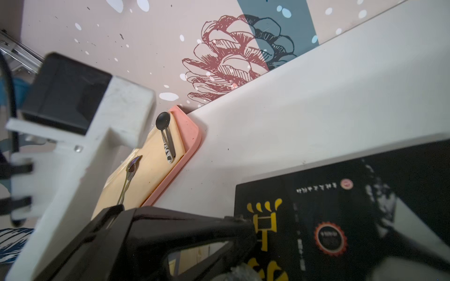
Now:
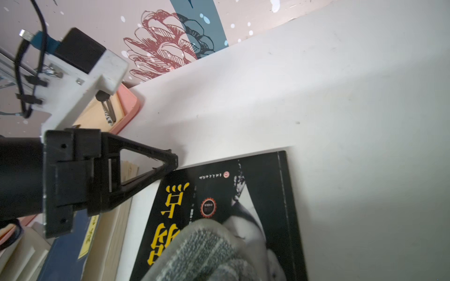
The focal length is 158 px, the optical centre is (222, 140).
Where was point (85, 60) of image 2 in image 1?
moved
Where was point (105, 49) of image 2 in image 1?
moved
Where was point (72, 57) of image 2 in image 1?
moved
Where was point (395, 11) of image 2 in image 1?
out of view
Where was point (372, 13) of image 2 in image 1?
out of view
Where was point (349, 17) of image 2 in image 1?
out of view
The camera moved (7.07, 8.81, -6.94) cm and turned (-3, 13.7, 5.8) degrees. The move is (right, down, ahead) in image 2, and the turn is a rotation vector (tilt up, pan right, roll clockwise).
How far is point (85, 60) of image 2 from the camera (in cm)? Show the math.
Same point in image 1: it moved, so can't triangulate
Depth ≈ 13.9 cm
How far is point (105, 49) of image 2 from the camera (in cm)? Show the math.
Same point in image 1: it moved, so can't triangulate
Depth ≈ 14.8 cm
